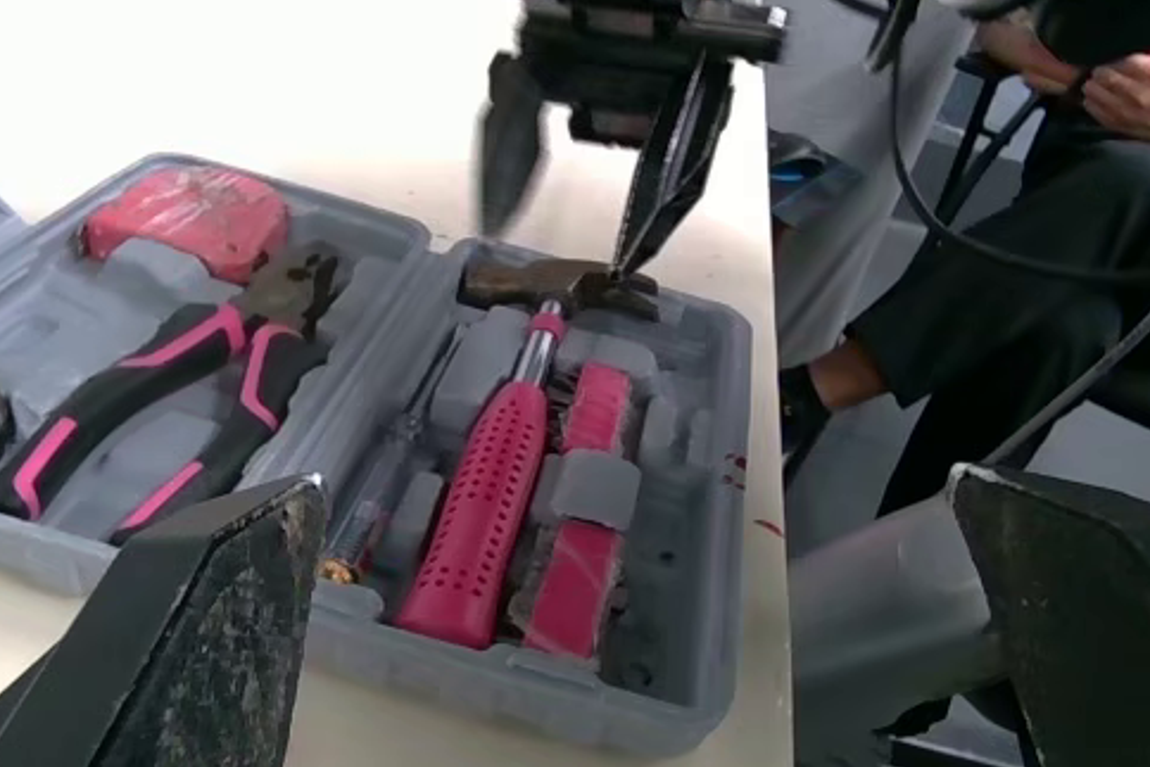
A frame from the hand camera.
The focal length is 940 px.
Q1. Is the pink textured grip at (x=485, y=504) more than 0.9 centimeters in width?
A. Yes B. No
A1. A. Yes

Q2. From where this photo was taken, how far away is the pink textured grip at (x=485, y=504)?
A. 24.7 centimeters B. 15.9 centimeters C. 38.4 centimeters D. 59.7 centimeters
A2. A. 24.7 centimeters

